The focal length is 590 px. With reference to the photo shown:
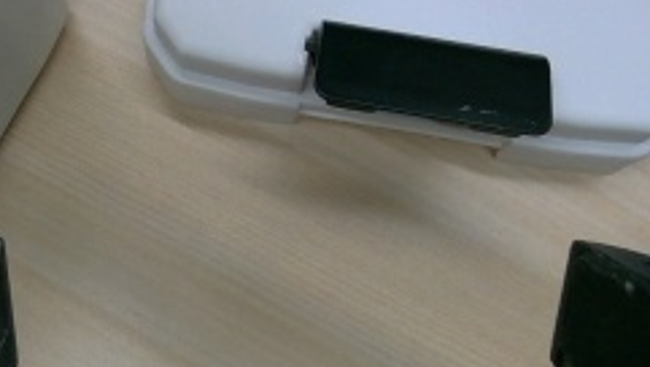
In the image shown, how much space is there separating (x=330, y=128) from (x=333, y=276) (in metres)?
0.052

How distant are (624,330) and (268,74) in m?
0.128

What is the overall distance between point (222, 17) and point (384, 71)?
5.4 cm

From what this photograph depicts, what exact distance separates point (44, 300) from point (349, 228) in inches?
4.16

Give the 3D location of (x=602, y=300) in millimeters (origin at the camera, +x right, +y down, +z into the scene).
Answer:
(37, 16, 85)

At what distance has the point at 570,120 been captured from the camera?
0.630 ft

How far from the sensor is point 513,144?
201 millimetres

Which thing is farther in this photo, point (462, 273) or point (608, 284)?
point (462, 273)

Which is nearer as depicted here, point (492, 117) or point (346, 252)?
point (492, 117)

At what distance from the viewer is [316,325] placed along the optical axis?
19.3 cm

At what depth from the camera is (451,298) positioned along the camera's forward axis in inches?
7.95

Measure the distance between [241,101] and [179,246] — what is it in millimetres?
53

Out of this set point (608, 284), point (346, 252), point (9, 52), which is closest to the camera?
point (608, 284)

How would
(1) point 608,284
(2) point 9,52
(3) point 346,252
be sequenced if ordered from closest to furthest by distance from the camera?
(1) point 608,284 < (2) point 9,52 < (3) point 346,252

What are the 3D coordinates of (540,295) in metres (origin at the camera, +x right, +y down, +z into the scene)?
(0.070, 0.038, 0.206)

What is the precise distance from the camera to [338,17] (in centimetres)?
18.8

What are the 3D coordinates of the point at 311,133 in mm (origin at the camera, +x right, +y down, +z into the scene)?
(-6, -17, 208)

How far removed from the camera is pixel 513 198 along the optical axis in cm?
21.3

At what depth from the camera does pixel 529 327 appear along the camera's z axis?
0.203m

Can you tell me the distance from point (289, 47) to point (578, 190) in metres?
0.111

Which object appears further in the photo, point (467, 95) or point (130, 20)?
point (130, 20)

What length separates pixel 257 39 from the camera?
0.601 ft

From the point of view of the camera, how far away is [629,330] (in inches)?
3.18
